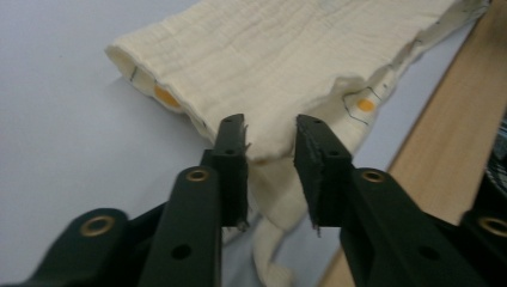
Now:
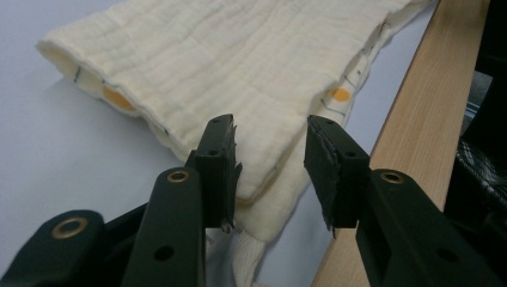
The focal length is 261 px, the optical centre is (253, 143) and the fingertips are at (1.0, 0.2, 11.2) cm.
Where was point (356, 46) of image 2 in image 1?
[384, 60]
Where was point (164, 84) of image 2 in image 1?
[205, 84]
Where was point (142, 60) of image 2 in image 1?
[188, 63]
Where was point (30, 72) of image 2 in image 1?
[96, 71]
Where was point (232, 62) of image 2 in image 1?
[266, 70]
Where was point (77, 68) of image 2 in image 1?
[134, 69]
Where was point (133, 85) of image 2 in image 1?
[179, 84]
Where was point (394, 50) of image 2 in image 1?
[423, 67]
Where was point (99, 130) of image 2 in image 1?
[148, 124]
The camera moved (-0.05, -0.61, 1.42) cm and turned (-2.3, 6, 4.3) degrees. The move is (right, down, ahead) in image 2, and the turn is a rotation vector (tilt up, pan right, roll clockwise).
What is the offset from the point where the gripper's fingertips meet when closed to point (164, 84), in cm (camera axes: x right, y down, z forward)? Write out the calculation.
In image 1: (205, 84)
Lens distortion: small
With the camera's turn undone = (205, 84) rotated by (2.3, -6, -4.3) degrees = (171, 76)
Parallax in y = 76 - 84 = -8 px, too small to triangulate
Estimated depth ~ 13.0 cm
Right of the camera = (x - centre x) * depth / focal length = (164 - 253) * 13.0 / 261 = -4.4 cm
Down from the camera = (y - centre y) * depth / focal length = (84 - 143) * 13.0 / 261 = -2.9 cm
Offset = (right, down, depth) - fingertips = (-4.4, -2.9, 13.0) - (1.0, 0.2, 11.2) = (-5.4, -3.1, 1.8) cm
Would the fingertips close on that exact spot? no
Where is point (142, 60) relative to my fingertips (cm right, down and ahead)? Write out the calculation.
In image 1: (188, 63)
Lens distortion: small
With the camera's turn undone = (188, 63) rotated by (2.3, -6, -4.3) degrees = (150, 55)
Parallax in x = 150 - 142 = 8 px, too small to triangulate
Estimated depth ~ 14.0 cm
Right of the camera = (x - centre x) * depth / focal length = (142 - 253) * 14.0 / 261 = -6.0 cm
Down from the camera = (y - centre y) * depth / focal length = (60 - 143) * 14.0 / 261 = -4.5 cm
Offset = (right, down, depth) - fingertips = (-6.0, -4.5, 14.0) - (1.0, 0.2, 11.2) = (-7.0, -4.7, 2.8) cm
Would the fingertips close on that exact spot? no
